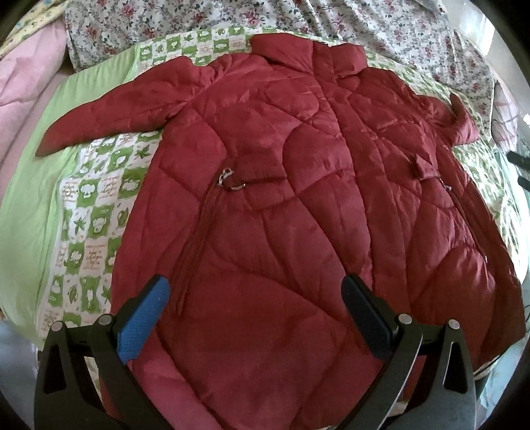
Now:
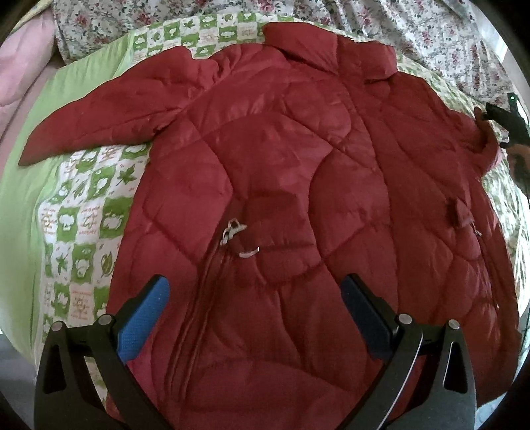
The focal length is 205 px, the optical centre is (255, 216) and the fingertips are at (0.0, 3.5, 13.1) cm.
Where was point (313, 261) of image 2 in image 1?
[288, 195]
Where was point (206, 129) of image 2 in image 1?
[206, 114]
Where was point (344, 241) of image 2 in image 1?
[313, 183]
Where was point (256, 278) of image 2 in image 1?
[244, 205]
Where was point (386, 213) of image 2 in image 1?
[349, 166]
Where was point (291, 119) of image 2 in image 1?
[269, 105]
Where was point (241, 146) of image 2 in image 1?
[232, 122]
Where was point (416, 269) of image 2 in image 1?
[383, 208]
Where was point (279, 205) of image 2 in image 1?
[260, 157]
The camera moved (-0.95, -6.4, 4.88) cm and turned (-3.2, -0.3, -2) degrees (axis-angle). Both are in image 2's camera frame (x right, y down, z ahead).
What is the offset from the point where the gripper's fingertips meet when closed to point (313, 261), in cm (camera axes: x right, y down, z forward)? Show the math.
In image 1: (288, 195)
Lens distortion: small
Corrected for the turn = (288, 195) rotated by (3.2, 0.3, 2) degrees = (290, 185)
Disparity in y = 185 - 261 = -76 px
Pixels from centre = 185 - 216 = -31 px
Depth = (focal length × move down - pixels from centre × move ahead) / disparity = (205 × (-6.4) - (-31) × 4.88) / (-76) = (-1312 - (-151.28)) / (-76) = -1160.72 / (-76) = 15.3 cm
Right of the camera ≈ 4.5 cm
Down from the camera ≈ 3.5 cm
Offset = (right, down, depth) - fingertips = (4.5, 3.5, 15.3) - (0.0, 3.5, 13.1) = (4.5, 0.0, 2.2) cm
If I closed now, would that point be between the fingertips? no
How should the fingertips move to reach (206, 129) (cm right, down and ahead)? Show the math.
In image 1: (206, 114)
Lens distortion: too large to triangulate
Estimated depth ≈ 18.0 cm
Right of the camera ≈ -4.7 cm
Down from the camera ≈ -8.3 cm
Offset = (right, down, depth) - fingertips = (-4.7, -8.3, 18.0) - (0.0, 3.5, 13.1) = (-4.7, -11.8, 4.9) cm
If I closed now, would that point be between the fingertips? no
